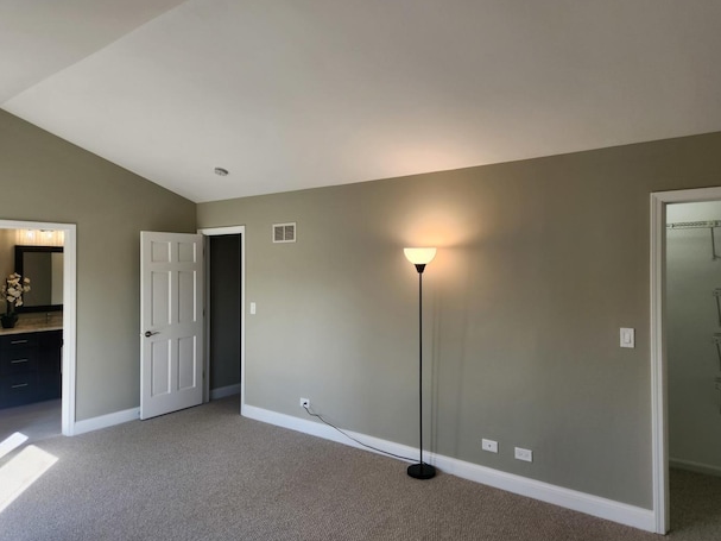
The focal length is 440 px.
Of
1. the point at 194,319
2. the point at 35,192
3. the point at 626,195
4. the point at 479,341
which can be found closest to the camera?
the point at 626,195

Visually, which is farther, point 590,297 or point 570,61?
point 590,297

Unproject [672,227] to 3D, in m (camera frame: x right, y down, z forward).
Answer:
(2.55, -0.35, 3.57)

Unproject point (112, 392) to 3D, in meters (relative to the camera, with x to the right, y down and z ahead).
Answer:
(-2.62, 1.29, 4.61)

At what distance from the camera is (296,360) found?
14.6 feet

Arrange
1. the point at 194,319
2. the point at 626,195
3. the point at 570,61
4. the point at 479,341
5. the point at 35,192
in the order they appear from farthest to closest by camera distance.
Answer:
the point at 194,319 > the point at 35,192 > the point at 479,341 > the point at 626,195 > the point at 570,61

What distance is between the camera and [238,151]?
3.88 metres

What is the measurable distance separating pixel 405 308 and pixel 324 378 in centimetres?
115

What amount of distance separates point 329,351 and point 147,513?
6.25 ft

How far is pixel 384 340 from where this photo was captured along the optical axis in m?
3.83

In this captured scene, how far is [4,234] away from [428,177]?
5278mm

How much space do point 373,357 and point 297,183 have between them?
1.83 m

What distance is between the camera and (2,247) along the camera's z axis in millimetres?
5385

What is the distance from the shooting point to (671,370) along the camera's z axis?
359 cm

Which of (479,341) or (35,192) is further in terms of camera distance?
(35,192)

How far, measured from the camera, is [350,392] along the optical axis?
405 cm

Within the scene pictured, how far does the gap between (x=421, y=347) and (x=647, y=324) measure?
61.6 inches

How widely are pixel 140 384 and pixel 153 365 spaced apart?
0.24 metres

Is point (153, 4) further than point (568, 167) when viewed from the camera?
No

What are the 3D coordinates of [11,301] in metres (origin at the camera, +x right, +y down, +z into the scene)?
(-4.19, 0.37, 5.25)

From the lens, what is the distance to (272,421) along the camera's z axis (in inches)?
183

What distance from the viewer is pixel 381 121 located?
9.97 ft

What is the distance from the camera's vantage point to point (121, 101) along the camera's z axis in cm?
340
